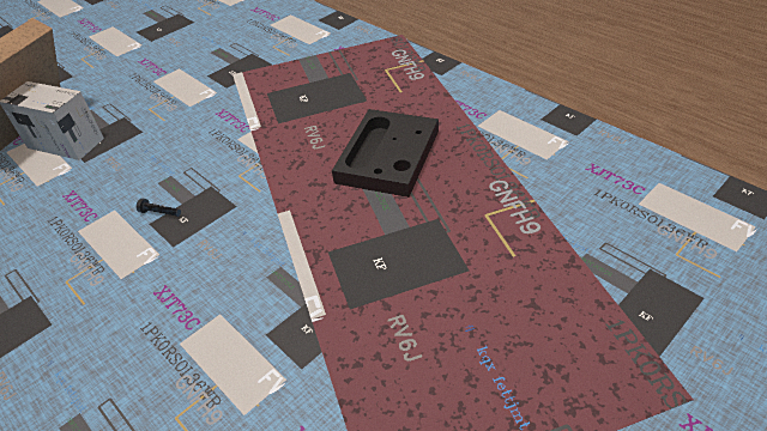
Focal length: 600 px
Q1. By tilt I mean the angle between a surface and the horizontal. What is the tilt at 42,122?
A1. Approx. 90°.

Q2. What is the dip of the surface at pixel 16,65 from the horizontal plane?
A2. Approx. 66°.

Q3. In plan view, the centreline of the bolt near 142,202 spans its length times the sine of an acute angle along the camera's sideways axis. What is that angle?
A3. Approx. 68°.

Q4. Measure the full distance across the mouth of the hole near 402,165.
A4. Approx. 1.8 centimeters.

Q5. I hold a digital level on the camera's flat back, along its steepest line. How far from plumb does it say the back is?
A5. Approx. 45°.

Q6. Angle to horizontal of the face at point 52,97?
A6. Approx. 0°.

